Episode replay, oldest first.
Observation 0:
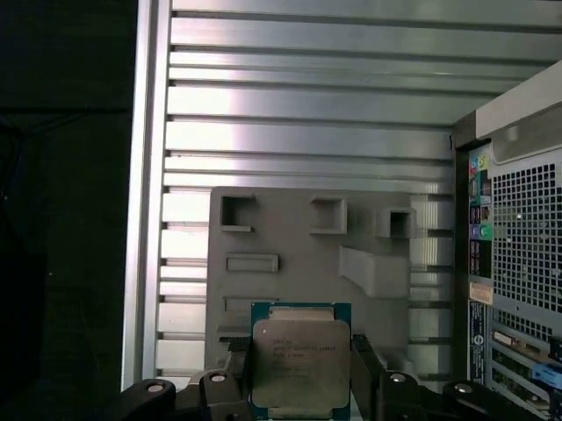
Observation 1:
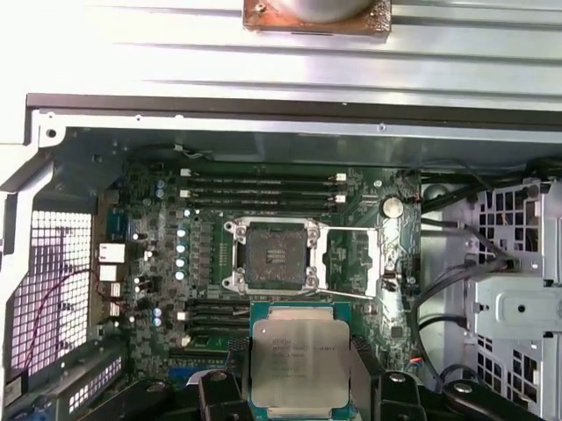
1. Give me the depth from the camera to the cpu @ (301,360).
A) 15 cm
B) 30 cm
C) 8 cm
A
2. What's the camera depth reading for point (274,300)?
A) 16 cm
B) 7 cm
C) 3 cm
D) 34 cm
D
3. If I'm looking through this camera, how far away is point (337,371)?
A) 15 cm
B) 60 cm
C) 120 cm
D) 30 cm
A
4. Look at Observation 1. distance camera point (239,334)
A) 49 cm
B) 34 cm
B
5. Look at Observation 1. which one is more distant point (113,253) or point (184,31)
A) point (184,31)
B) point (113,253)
A
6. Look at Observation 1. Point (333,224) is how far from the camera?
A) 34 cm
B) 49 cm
A
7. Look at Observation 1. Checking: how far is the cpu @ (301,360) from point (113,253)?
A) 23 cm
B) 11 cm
A
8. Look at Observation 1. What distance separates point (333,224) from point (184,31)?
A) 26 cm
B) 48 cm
A
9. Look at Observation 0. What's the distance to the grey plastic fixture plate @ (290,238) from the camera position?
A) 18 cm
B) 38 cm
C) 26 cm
B
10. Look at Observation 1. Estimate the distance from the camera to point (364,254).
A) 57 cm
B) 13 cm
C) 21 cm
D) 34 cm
D
